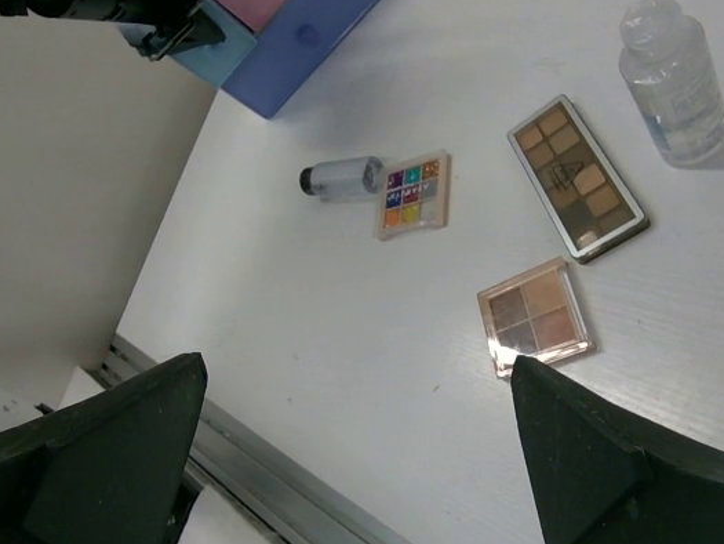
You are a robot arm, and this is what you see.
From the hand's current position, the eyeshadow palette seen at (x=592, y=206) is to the right.
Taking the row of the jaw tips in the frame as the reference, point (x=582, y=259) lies above it.
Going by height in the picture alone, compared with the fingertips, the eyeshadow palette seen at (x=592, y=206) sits higher.
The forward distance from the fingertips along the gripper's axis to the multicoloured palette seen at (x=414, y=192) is 12 inches.
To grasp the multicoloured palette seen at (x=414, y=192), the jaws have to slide right.
